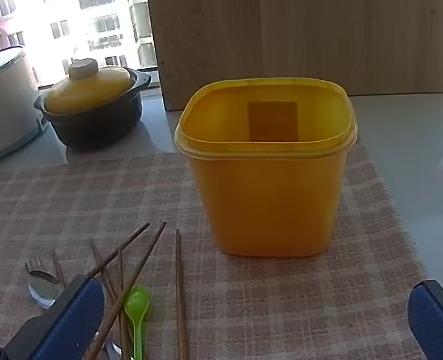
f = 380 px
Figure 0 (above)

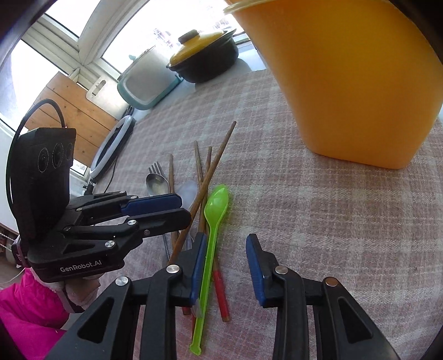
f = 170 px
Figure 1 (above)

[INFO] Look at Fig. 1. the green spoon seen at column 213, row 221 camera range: 15.1 cm
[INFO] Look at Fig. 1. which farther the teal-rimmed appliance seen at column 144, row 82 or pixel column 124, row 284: The teal-rimmed appliance seen at column 144, row 82
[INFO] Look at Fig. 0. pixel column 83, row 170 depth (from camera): 51.8 cm
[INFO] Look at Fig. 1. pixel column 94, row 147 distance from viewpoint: 52.8 cm
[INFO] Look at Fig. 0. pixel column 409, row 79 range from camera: 57.5 cm
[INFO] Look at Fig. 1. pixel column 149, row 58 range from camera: 32.1 cm
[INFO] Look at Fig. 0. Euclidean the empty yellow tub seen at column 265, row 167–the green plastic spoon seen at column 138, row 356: 18.9 cm
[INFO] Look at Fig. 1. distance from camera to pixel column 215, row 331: 11.5 cm
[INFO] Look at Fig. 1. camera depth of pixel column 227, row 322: 11.5 cm
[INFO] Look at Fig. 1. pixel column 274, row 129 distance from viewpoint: 17.2 cm
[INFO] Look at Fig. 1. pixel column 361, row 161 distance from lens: 10.5 cm
